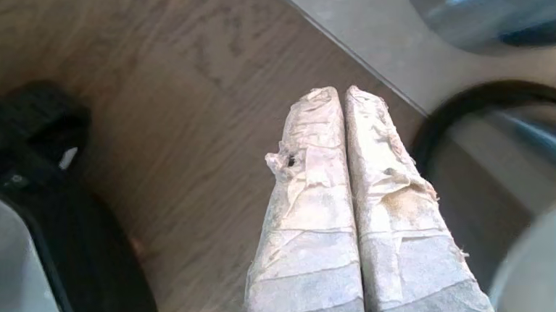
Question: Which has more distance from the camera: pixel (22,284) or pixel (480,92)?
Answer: pixel (480,92)

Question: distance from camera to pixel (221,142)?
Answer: ~0.585 m

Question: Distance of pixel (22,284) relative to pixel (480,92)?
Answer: ~0.486 m

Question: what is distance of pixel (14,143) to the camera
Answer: ~0.407 m

